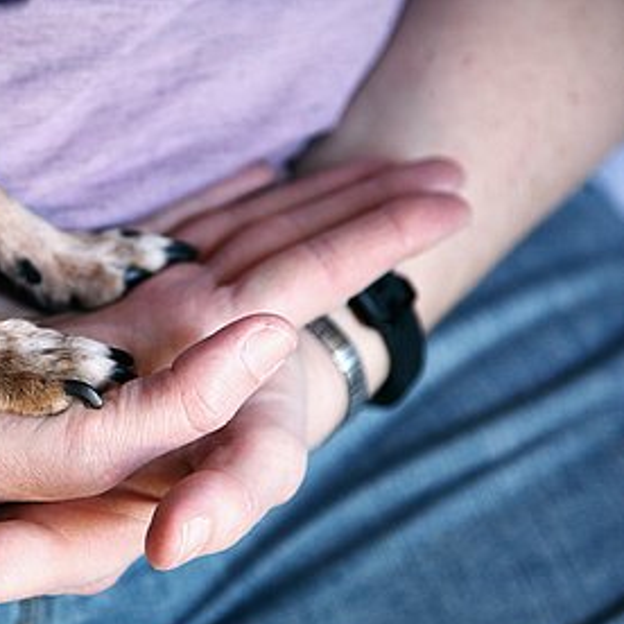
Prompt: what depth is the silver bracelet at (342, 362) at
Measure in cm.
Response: ~63.7 centimeters

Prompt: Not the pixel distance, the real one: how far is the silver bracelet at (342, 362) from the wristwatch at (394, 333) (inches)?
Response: ~0.9 inches

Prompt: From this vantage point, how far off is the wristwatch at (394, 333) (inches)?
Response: ~25.5 inches

